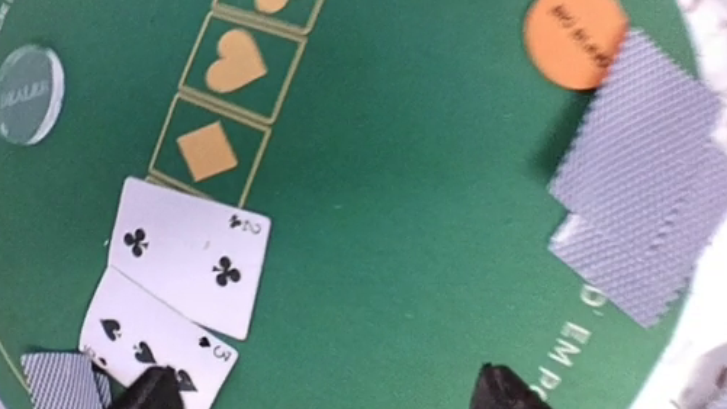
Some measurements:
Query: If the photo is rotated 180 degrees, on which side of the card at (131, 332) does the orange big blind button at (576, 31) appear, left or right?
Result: Left.
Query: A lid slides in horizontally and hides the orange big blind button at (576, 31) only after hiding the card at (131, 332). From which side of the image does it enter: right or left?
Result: Left.
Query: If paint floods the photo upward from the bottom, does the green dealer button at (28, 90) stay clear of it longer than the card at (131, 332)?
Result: Yes.
